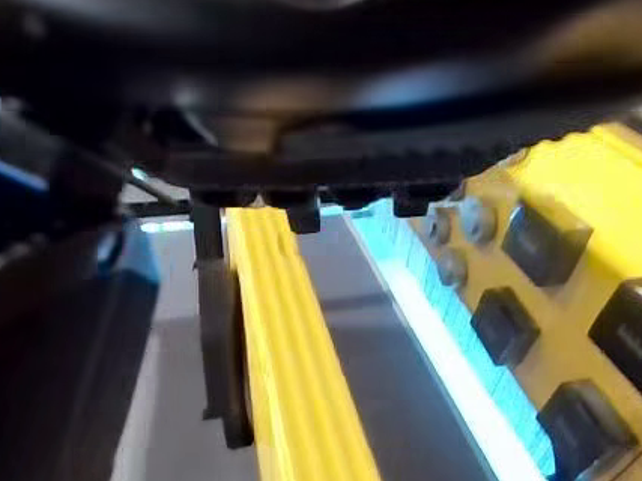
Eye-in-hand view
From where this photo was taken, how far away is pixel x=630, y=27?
The range from the camera to pixel x=630, y=27 is 0.052 metres.

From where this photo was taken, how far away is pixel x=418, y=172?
The range from the camera to pixel x=418, y=172 is 0.074 metres.

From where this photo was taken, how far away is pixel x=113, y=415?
The range from the camera to pixel x=113, y=415 is 0.065 metres.

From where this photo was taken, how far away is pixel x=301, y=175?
The range from the camera to pixel x=301, y=175 is 0.073 metres.

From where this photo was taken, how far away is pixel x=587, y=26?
The range from the camera to pixel x=587, y=26 is 0.051 metres.

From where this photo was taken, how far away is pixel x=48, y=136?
The range from the camera to pixel x=48, y=136 is 0.054 metres.

